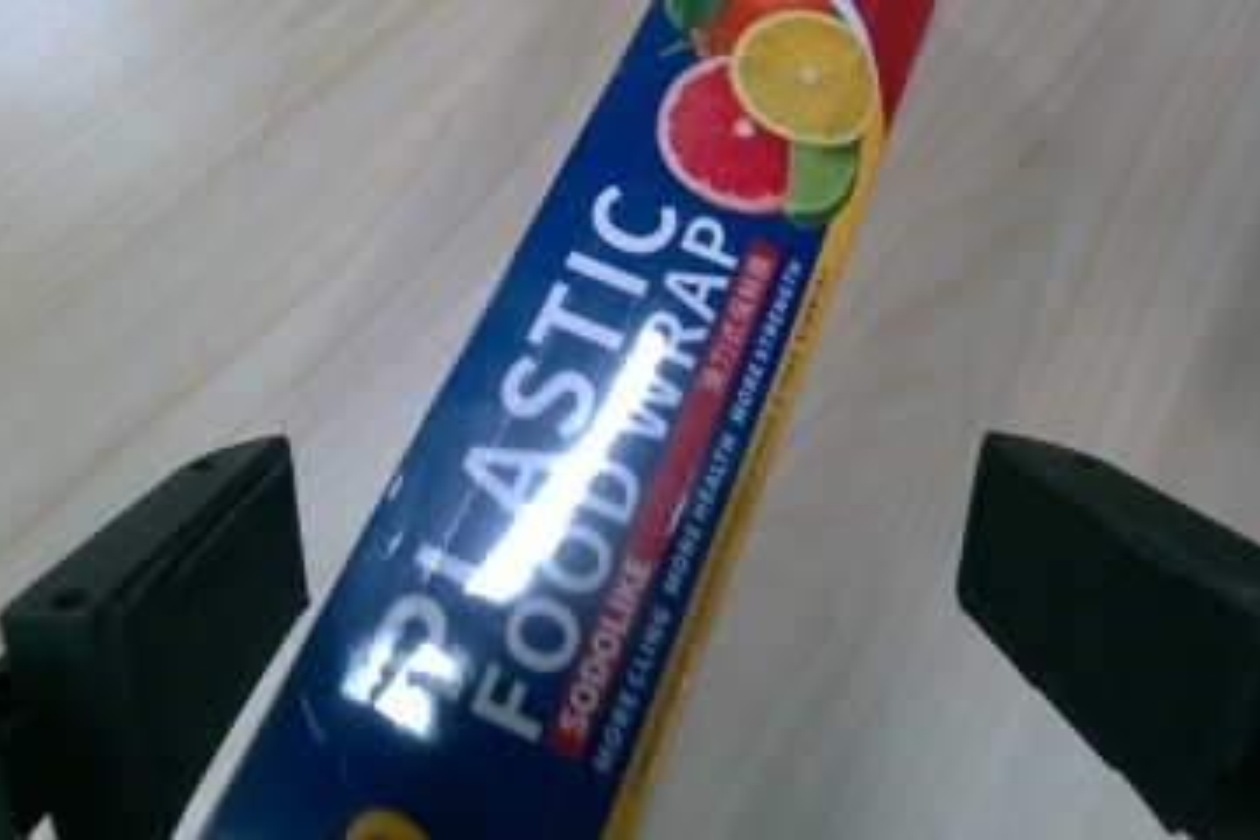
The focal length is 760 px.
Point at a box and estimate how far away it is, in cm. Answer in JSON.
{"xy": [470, 719], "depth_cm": 9.8}
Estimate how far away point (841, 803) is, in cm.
15.2
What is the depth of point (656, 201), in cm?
12.5
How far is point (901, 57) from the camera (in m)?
0.143
